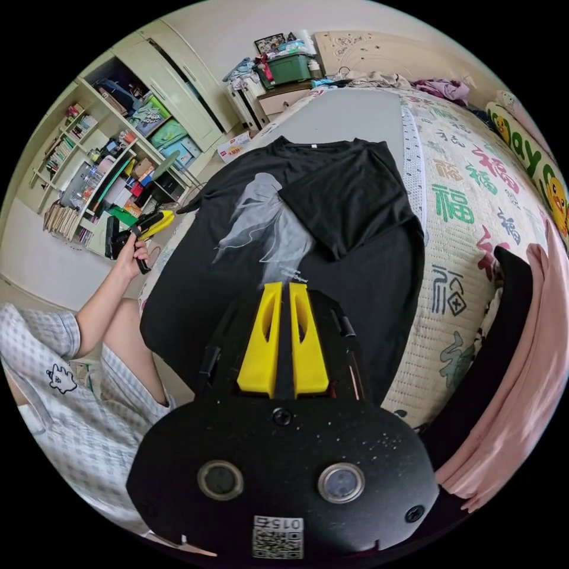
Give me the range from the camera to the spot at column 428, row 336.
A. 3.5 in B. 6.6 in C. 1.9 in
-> B
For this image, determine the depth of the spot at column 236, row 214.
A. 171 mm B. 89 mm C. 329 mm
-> C
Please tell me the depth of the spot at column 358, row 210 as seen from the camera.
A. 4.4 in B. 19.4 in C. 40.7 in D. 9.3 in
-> D
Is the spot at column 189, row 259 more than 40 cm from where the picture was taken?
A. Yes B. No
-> B
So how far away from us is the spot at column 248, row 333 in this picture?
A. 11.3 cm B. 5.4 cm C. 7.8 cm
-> C
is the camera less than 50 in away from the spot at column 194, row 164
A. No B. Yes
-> A
